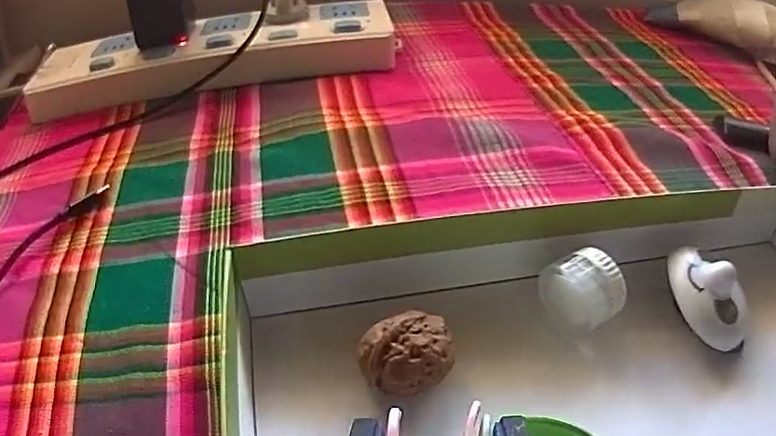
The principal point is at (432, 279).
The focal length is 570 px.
Determine the vector, in m, from the camera's origin to the walnut, with components along x right, y down, z forward.
(-0.009, 0.018, 0.165)
